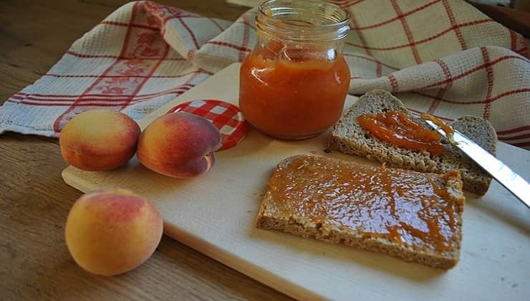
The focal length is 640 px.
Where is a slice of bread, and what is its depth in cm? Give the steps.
Position in the image: (367, 208)
Endpoints: (268, 190), (461, 224)
Apparent size = √((461 − 268)² + (224 − 190)²) = 196 px
Physical size ≈ 12.2 cm
Distance = focal length × physical size / apparent size = 640 × 12.2 / 196 = 39.8 cm
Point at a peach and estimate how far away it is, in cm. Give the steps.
Position in the image: (112, 231)
Endpoints: (66, 239), (162, 223)
Apparent size = √((162 − 66)² + (239 − 223)²) = 97 px
Physical size ≈ 5.5 cm
Distance = focal length × physical size / apparent size = 640 × 5.5 / 97 = 36.3 cm
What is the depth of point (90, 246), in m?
0.350
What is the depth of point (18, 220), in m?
0.405
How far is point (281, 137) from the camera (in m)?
0.485
